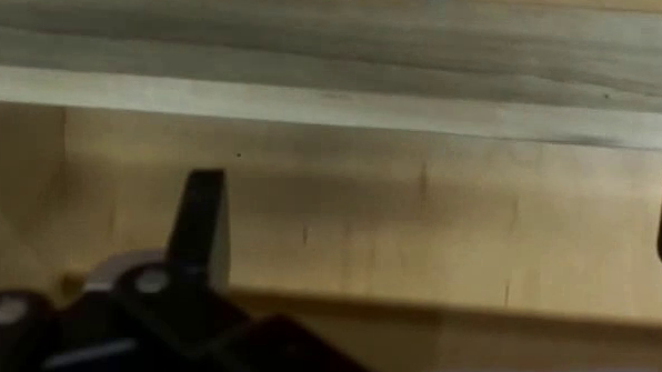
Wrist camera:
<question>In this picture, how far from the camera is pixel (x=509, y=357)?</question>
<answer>Roughly 30.5 cm.</answer>
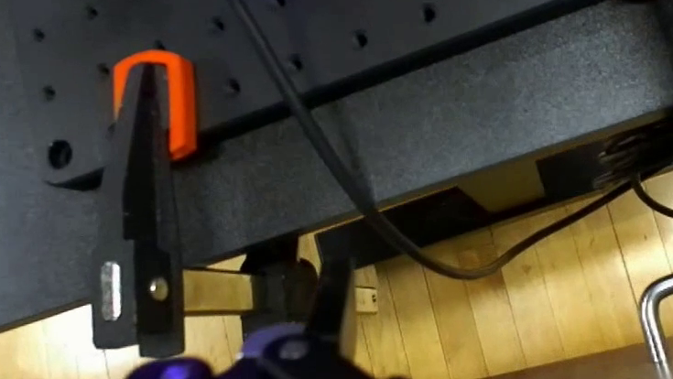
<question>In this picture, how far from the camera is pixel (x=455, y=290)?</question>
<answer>Roughly 100.2 cm.</answer>
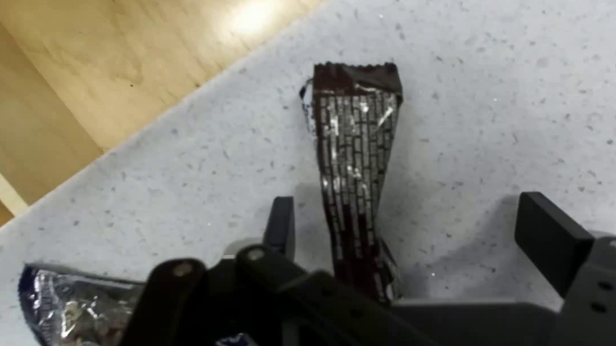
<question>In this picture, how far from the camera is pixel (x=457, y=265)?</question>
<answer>Roughly 17.4 cm.</answer>
